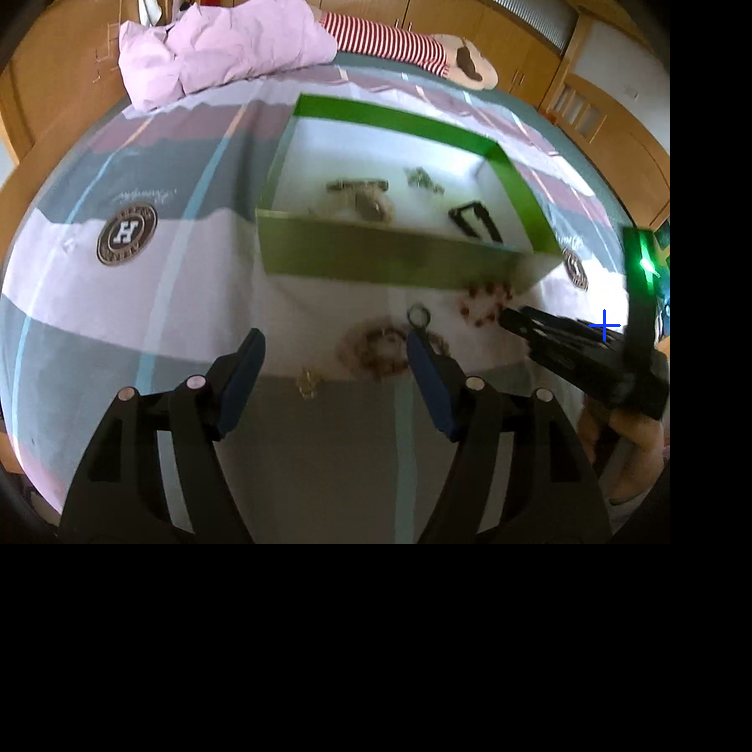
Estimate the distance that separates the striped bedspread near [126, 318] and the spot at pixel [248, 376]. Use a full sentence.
The distance of the striped bedspread near [126, 318] from the spot at pixel [248, 376] is about 160 millimeters.
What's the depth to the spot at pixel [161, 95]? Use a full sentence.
In this image, the depth of the spot at pixel [161, 95] is roughly 324 millimeters.
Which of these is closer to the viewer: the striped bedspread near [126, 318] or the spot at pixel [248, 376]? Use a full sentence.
Of the striped bedspread near [126, 318] and the spot at pixel [248, 376], the camera is closer to the spot at pixel [248, 376].
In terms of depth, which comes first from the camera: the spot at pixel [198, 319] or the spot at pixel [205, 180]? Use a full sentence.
For the spot at pixel [198, 319] versus the spot at pixel [205, 180], closer to the camera is the spot at pixel [198, 319].
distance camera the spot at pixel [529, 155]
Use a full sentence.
In camera coordinates, the spot at pixel [529, 155] has a depth of 472 millimeters.
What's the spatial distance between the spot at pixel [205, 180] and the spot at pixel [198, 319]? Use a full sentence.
The spot at pixel [205, 180] and the spot at pixel [198, 319] sit about 165 millimeters from each other.
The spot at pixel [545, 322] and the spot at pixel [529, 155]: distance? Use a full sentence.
Measured in 3D, the distance from the spot at pixel [545, 322] to the spot at pixel [529, 155] is 565 millimeters.
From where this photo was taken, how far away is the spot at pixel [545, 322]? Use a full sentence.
The spot at pixel [545, 322] is at a depth of 150 millimeters.
